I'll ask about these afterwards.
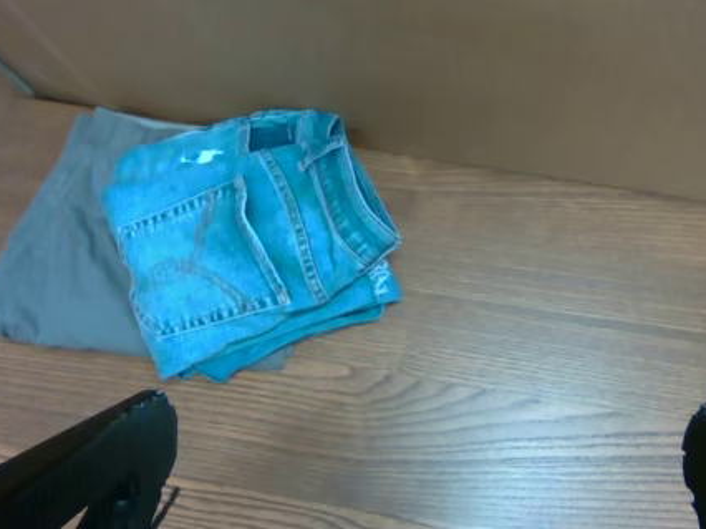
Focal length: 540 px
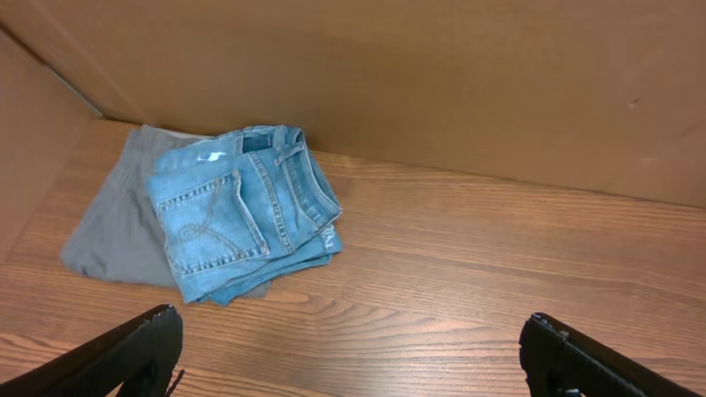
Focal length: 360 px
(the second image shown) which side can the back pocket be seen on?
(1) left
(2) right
1
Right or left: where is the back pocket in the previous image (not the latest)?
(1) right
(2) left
2
